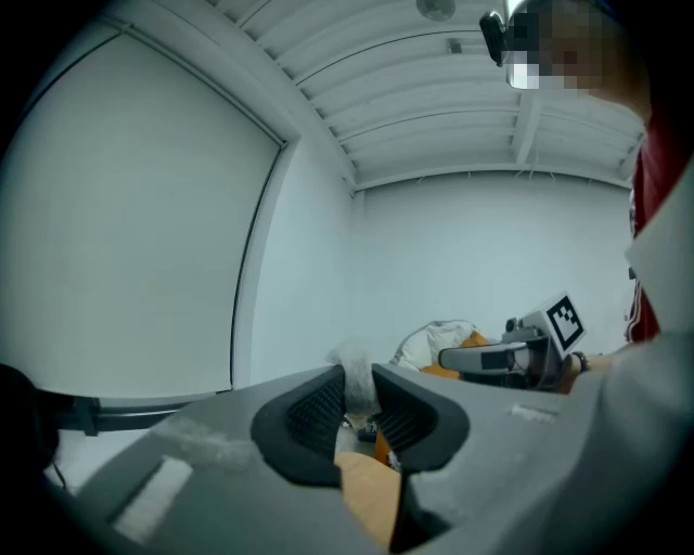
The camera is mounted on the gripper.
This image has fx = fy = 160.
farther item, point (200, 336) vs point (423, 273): Point (423, 273)
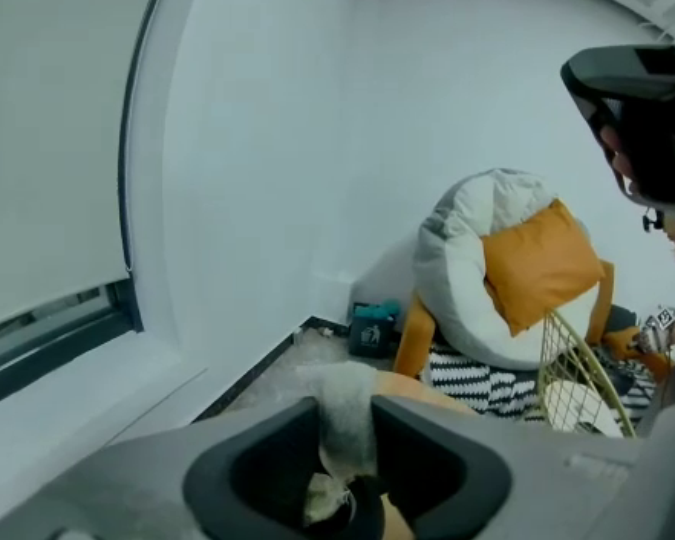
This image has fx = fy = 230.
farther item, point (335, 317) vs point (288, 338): Point (335, 317)
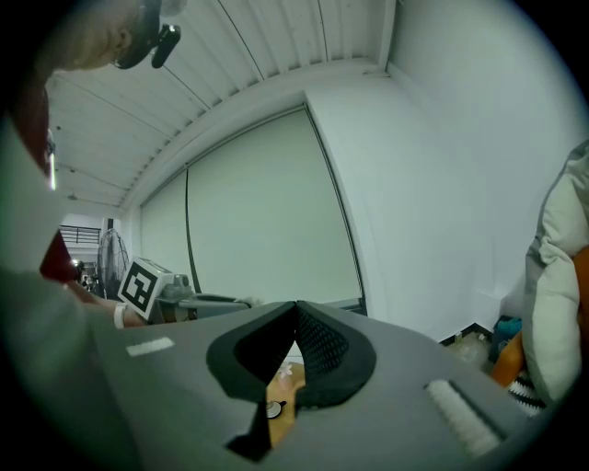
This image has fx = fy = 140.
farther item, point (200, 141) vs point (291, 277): Point (200, 141)
